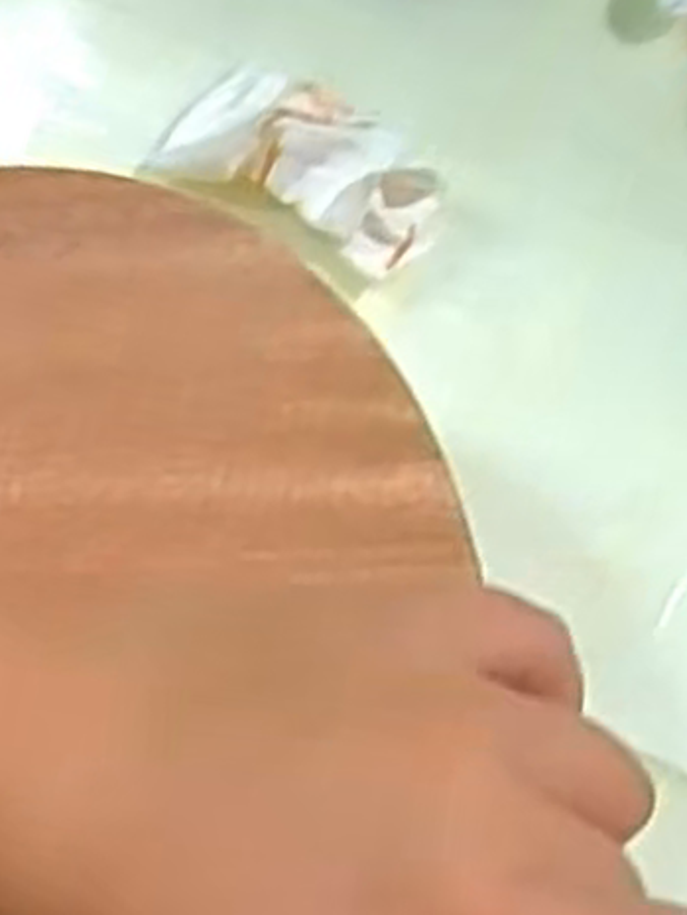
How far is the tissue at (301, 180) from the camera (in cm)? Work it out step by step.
Edges: (182, 112), (433, 237)
Actual size: about 7.2 cm
Size in the image = sqrt((433 - 182)^2 + (237 - 112)^2) = 280 px
Focal length: about 1500 px
Distance from the camera = focal length * actual size / size in the image = 1500 * 7.2 / 280 = 38.6 cm
